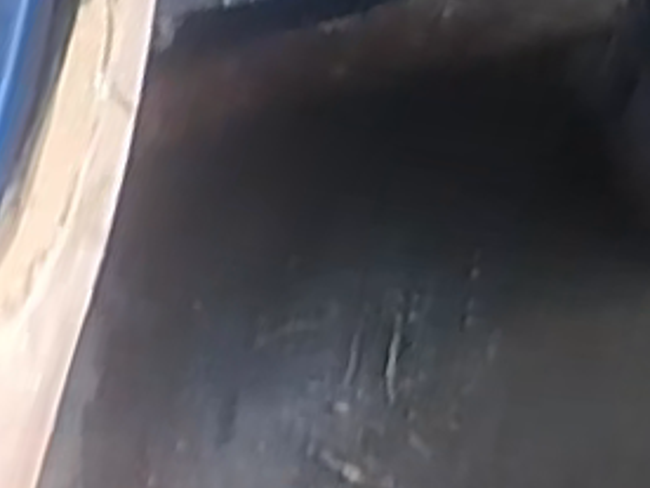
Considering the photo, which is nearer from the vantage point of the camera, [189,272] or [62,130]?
[62,130]

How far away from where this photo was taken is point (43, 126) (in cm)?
47.6

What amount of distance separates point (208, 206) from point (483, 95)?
0.277 m

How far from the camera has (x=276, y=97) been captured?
129.8 centimetres

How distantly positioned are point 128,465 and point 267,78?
0.376 metres

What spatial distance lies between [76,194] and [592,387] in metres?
0.811

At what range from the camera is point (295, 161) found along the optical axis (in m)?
1.287

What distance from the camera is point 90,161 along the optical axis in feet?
1.613

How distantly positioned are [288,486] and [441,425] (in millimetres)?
145

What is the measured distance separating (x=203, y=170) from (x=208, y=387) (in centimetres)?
20.0

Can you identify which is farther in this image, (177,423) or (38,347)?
(177,423)

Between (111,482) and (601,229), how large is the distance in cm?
49.2

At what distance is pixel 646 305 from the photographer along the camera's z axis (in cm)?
121.6

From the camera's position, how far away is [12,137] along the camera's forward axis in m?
0.470

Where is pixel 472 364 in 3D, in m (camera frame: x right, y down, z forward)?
(0.131, 0.107, 1.230)

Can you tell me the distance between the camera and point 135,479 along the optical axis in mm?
1245

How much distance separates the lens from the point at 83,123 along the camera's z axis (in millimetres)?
487

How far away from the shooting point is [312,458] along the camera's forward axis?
1.221 m

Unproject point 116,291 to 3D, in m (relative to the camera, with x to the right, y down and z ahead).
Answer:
(-0.190, 0.043, 1.270)

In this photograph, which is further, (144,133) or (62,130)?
(144,133)

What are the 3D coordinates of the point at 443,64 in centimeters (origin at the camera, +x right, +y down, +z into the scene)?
(11.2, -16.9, 129.5)
